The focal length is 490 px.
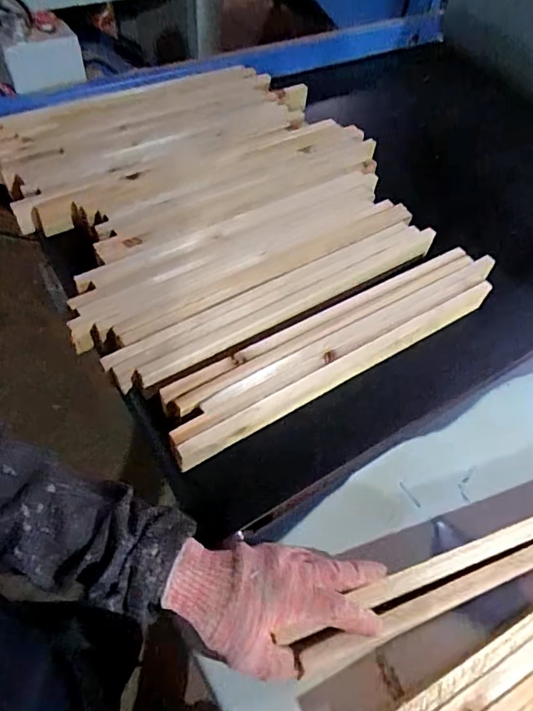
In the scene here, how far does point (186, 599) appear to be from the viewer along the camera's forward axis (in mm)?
412

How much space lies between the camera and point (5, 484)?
39.6cm

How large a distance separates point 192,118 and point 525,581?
848mm

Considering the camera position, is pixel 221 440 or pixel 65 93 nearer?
pixel 221 440

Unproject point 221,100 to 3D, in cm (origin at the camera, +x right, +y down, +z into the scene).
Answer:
(-8.3, -47.2, 91.5)

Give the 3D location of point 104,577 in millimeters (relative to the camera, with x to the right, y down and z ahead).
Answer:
(-131, 179, 399)

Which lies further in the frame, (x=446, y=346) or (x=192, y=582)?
(x=446, y=346)

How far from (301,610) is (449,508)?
0.228 m

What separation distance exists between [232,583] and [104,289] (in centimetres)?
40.9

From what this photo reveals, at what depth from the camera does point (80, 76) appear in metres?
0.890

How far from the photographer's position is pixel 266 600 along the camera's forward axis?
16.17 inches

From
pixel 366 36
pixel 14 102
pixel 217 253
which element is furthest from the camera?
pixel 366 36

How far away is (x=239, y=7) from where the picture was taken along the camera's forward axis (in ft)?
7.529

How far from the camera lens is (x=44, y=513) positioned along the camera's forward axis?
0.402 m

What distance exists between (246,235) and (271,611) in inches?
19.58

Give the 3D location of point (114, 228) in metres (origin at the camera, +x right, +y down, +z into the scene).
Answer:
(-0.218, -0.182, 0.706)

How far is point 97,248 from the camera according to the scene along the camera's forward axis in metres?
0.691

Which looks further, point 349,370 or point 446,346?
point 446,346

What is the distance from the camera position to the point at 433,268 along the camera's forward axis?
72.1 cm

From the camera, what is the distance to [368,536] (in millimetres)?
530

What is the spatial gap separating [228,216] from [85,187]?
22.7 cm

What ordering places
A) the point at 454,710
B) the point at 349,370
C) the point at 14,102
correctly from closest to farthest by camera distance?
the point at 454,710 → the point at 349,370 → the point at 14,102

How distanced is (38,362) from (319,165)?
1317 millimetres
